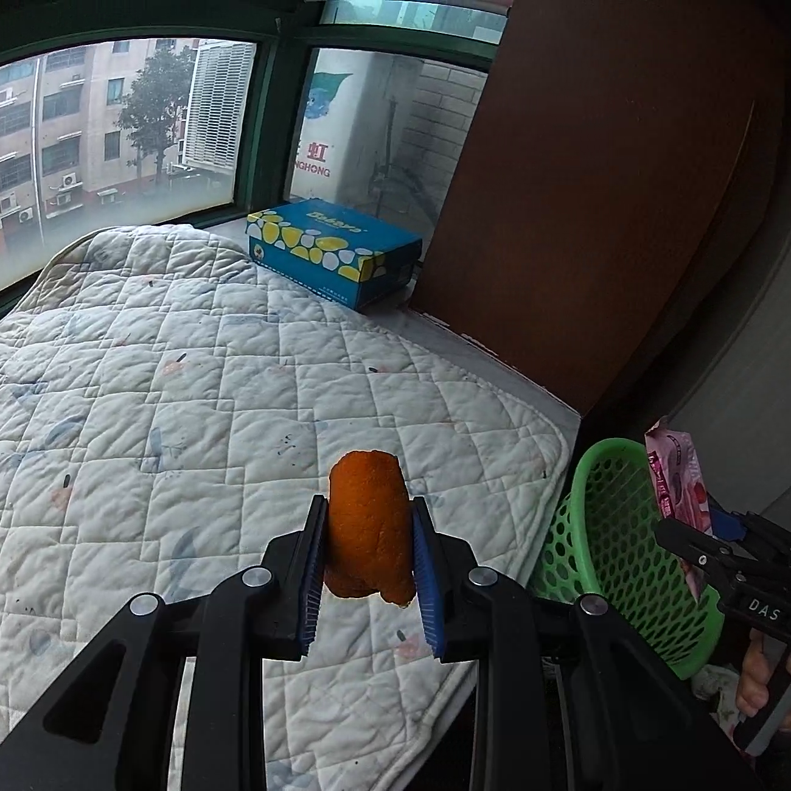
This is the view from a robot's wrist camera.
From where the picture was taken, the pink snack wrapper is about 16.9 cm away.
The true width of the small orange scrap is 2.5 cm.
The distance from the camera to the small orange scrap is 10.2 cm.
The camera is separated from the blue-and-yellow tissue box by 43.4 cm.
